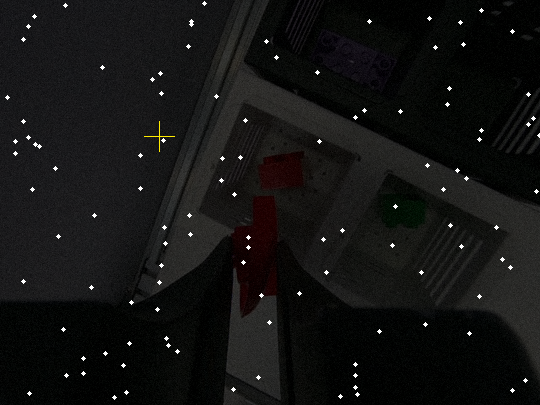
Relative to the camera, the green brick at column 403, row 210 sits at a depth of 26 cm.
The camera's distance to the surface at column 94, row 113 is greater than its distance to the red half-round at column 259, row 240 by 10 cm.
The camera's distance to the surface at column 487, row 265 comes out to 18 cm.
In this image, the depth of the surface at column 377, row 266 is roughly 28 cm.
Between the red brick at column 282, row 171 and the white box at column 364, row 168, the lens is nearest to the white box.
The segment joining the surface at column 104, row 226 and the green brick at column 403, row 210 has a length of 26 cm.
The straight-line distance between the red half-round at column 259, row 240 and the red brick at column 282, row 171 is 12 cm.
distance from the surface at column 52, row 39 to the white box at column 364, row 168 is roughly 19 cm
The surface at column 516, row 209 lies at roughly 18 cm from the camera.
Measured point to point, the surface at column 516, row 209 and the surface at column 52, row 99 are 27 cm apart.
